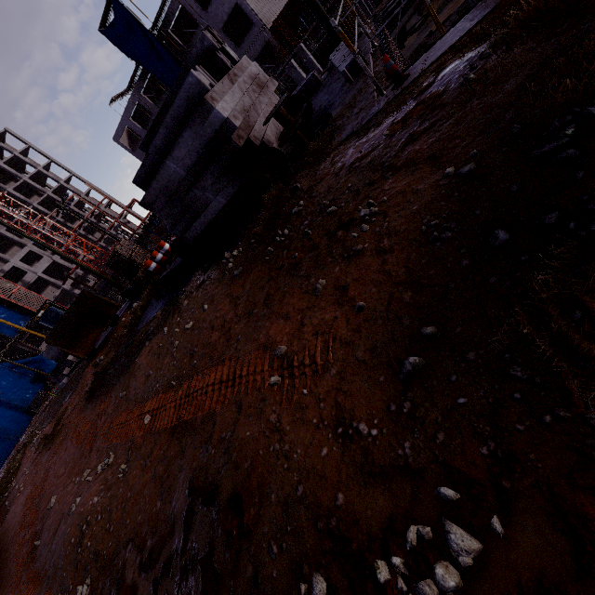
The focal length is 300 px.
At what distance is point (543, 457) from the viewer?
4.41 feet

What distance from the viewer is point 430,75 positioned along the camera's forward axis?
428cm

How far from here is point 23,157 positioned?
57375 millimetres

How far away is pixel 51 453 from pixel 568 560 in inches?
632

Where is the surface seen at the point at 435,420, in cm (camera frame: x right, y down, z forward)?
(82, 73, 176)

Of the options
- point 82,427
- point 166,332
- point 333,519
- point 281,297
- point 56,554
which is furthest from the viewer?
point 82,427

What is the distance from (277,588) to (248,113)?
8.87 meters

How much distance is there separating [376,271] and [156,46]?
4036 centimetres

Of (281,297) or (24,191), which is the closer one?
(281,297)

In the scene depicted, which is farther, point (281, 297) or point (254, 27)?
point (254, 27)

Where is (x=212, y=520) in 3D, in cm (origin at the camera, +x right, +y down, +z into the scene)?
(-75, 197, 263)

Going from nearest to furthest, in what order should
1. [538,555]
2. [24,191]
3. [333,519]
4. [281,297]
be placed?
[538,555], [333,519], [281,297], [24,191]

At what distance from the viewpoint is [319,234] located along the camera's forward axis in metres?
4.22

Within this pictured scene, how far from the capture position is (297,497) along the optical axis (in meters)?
2.11

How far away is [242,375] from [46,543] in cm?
592

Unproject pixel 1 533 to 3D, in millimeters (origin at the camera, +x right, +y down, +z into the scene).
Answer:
(-10707, 8522, 10758)

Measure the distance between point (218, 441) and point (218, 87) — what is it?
783 cm

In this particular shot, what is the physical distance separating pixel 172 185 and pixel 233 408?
731cm

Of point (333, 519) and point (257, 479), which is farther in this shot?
point (257, 479)

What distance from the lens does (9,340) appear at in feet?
148

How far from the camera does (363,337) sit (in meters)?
2.54

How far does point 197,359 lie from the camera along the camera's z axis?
530 centimetres

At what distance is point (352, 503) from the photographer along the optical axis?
71.8 inches
